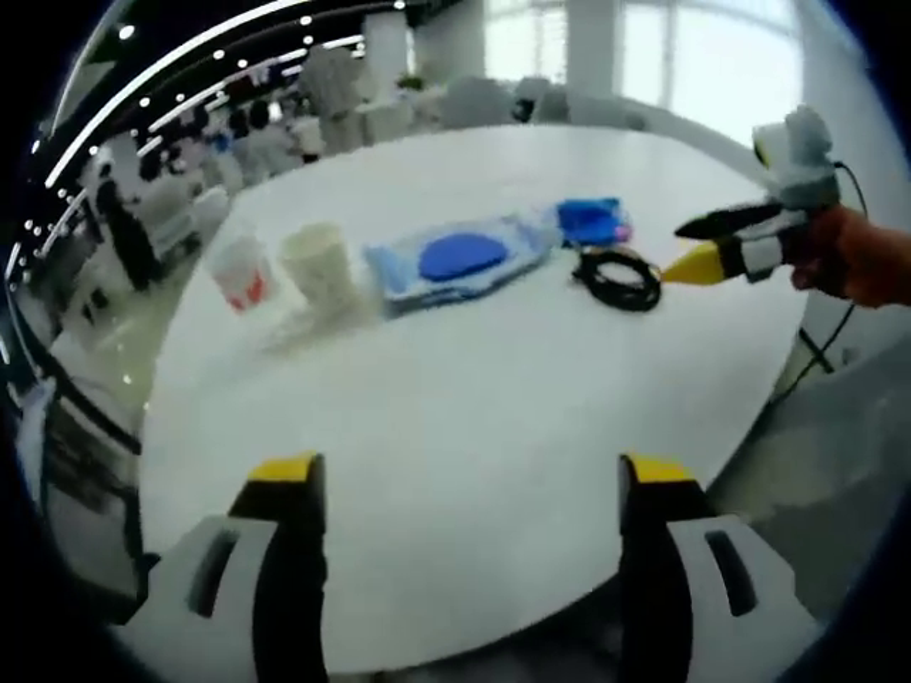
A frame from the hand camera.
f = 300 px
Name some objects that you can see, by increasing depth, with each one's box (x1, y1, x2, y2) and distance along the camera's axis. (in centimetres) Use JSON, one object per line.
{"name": "beige paper cup", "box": [279, 223, 356, 317], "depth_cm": 24.3}
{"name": "coiled black cable", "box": [572, 250, 662, 312], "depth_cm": 29.5}
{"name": "blue wet wipes pack", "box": [364, 206, 561, 312], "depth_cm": 33.6}

